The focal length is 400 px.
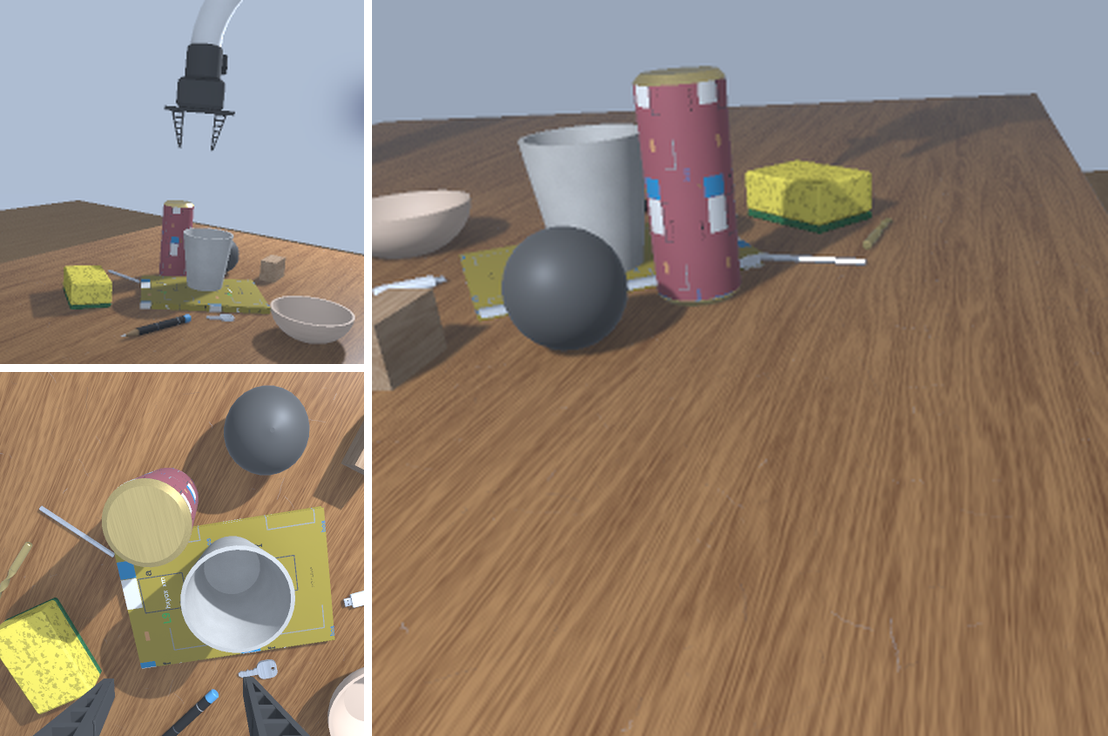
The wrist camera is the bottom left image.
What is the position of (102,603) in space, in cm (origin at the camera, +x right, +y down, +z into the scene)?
(-7.6, 4.8, 39.5)

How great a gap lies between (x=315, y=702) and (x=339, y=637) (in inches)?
3.06

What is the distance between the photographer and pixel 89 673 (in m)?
0.389

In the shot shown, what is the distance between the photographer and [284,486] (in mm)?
355

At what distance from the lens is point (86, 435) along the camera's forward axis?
14.03 inches

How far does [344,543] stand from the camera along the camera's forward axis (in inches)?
14.31

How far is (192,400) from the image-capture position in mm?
342

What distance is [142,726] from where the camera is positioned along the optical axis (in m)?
0.429

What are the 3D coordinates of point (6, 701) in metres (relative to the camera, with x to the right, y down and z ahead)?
(-0.181, 0.153, 0.431)

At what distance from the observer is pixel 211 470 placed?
35.6 centimetres

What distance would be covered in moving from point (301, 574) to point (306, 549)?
25mm

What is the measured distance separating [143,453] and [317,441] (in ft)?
0.497

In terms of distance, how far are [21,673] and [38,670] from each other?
0.015m

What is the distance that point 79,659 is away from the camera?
1.260 ft

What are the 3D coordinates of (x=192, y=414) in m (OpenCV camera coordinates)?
(0.009, -0.119, 0.345)

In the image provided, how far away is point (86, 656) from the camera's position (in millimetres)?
398
